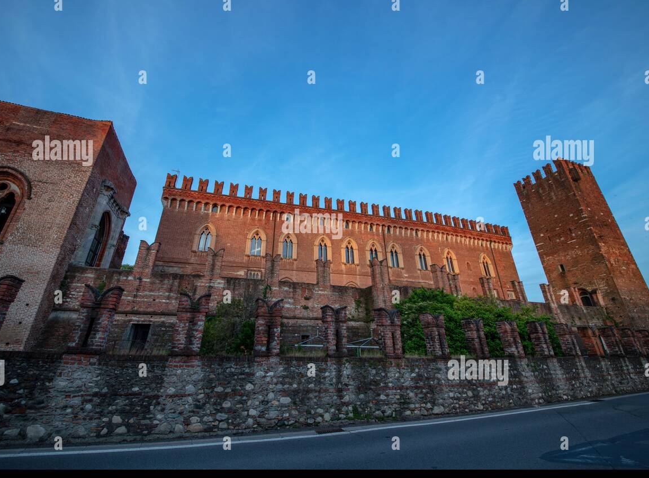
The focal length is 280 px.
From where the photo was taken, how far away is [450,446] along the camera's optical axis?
5301 millimetres

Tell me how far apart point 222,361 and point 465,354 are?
10.3 m

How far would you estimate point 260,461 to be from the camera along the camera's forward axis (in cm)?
443

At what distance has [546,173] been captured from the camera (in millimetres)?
35544

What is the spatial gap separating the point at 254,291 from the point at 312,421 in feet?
32.2

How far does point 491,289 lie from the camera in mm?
26705

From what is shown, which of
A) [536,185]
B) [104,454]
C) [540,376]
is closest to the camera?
[104,454]

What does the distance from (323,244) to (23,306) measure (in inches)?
783

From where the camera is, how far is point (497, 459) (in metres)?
4.49

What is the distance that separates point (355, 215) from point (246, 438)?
78.2 ft

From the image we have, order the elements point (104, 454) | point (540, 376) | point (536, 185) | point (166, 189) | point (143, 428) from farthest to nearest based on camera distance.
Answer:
1. point (536, 185)
2. point (166, 189)
3. point (540, 376)
4. point (143, 428)
5. point (104, 454)

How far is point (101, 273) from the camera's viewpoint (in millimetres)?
14178

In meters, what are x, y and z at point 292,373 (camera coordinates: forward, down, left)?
(7.62, 3.70, 0.90)

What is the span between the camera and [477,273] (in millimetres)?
30679

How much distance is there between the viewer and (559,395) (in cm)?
1178

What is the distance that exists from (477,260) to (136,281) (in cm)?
3144

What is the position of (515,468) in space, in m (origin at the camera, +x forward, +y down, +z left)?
(4.07, 3.30, -2.73)

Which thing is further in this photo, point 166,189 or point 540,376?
point 166,189

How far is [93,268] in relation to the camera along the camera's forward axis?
45.6 feet

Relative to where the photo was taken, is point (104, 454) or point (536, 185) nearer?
point (104, 454)

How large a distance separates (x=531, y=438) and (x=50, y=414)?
10.1 m

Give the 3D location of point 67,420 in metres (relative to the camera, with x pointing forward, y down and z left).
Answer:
(5.72, 3.92, 5.55)
